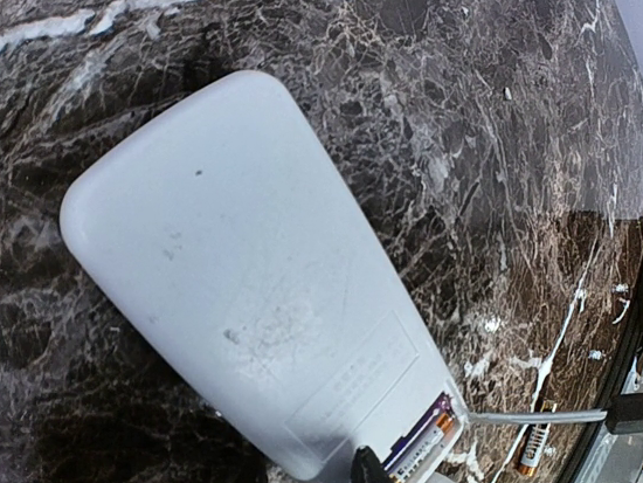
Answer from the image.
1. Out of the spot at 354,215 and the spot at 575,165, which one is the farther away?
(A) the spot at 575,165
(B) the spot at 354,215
(A)
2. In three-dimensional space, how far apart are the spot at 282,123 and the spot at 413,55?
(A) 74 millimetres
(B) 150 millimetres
(A)
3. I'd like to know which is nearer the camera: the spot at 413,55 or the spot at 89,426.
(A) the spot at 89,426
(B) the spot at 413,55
(A)
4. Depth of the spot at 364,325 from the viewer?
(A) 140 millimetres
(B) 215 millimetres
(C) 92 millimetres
(C)
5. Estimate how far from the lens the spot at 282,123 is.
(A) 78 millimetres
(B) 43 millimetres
(A)
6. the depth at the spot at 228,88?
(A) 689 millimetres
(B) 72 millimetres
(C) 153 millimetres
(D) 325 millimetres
(B)
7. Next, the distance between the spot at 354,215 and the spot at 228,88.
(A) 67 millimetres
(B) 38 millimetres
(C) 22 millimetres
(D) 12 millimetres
(B)
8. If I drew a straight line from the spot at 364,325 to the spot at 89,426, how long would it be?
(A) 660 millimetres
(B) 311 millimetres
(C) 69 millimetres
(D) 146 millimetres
(C)
